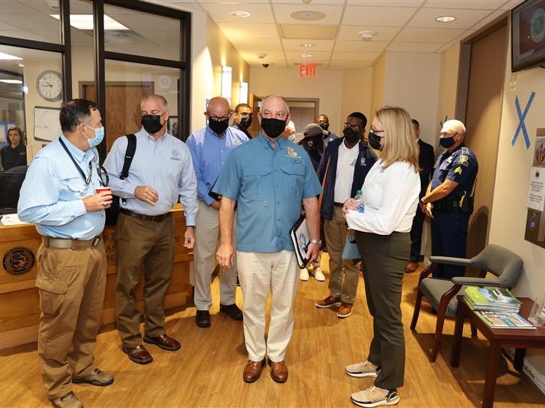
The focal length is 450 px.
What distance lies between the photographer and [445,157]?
14.0 ft

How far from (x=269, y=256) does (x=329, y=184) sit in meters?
1.32

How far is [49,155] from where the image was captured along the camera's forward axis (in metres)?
2.35

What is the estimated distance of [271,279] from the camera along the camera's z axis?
2.80m

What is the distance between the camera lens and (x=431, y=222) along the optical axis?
4365 mm

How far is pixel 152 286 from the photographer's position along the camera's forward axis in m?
3.21

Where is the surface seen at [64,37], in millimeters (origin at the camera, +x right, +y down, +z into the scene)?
(-1726, -1382, 3765)

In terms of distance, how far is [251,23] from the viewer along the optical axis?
511cm

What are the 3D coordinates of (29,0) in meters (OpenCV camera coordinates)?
(-1.98, -1.66, 3.70)

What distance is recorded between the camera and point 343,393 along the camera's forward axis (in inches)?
108

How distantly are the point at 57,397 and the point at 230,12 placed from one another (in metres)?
3.82

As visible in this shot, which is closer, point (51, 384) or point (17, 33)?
point (51, 384)

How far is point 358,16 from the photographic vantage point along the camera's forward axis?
463 centimetres

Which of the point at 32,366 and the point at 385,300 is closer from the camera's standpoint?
the point at 385,300

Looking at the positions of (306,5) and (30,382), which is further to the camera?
(306,5)

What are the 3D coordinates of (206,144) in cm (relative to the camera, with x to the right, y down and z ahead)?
(-53, -48, 361)

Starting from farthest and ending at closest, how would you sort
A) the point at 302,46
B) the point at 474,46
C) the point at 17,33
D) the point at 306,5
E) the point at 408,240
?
the point at 302,46 > the point at 474,46 > the point at 306,5 > the point at 17,33 > the point at 408,240

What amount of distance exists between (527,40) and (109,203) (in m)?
3.02

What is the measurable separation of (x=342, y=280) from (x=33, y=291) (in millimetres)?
2543

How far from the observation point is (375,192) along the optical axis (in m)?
2.43

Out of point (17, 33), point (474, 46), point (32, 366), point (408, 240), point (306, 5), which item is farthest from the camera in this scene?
point (474, 46)

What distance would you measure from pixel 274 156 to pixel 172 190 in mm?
823

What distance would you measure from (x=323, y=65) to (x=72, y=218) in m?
6.72
